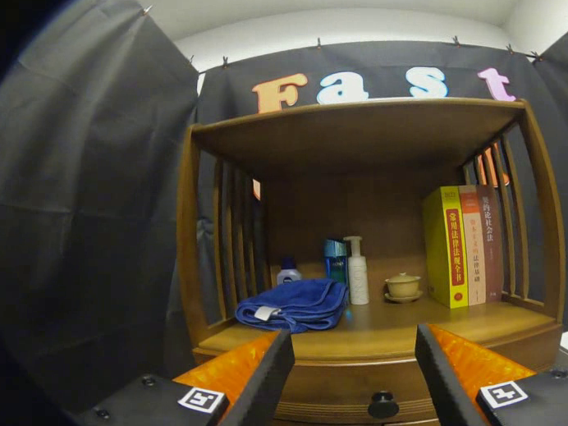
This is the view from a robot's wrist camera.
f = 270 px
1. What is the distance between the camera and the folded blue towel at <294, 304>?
48.0 centimeters.
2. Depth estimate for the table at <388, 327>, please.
41.7 centimeters.
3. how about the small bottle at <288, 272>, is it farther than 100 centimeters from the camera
No.
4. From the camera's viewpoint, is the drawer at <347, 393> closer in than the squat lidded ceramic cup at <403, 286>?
Yes.
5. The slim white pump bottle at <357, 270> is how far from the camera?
65.9 centimeters.
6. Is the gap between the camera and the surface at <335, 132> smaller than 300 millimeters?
No.
